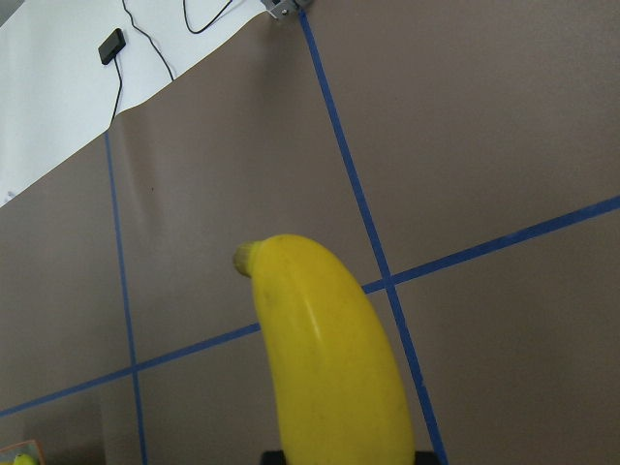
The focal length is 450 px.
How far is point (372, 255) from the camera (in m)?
0.475
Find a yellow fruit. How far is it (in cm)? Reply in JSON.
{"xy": [343, 411], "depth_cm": 13.0}
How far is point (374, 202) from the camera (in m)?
0.483
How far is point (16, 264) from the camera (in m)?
0.845
